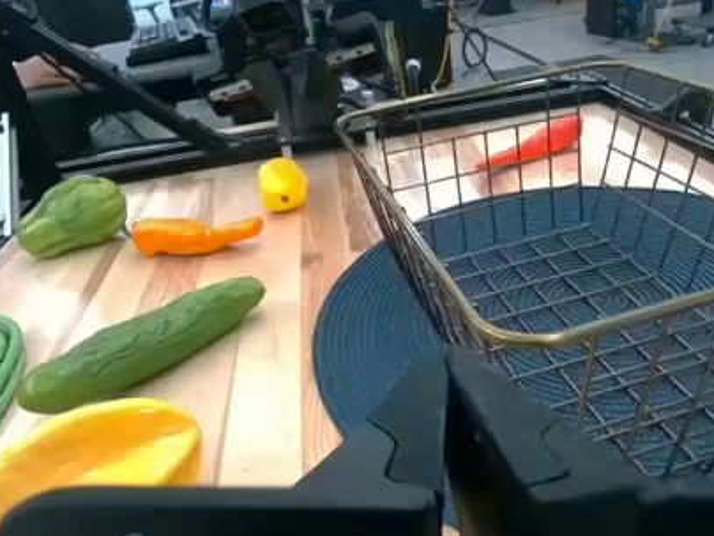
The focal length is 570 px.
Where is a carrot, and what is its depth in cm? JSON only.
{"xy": [177, 236], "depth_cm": 51.5}
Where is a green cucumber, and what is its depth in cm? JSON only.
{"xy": [129, 351], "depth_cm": 36.0}
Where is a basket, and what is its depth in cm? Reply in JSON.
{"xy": [676, 359], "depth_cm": 32.6}
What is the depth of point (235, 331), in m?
0.411
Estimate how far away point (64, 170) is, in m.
0.753
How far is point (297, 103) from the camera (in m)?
0.553
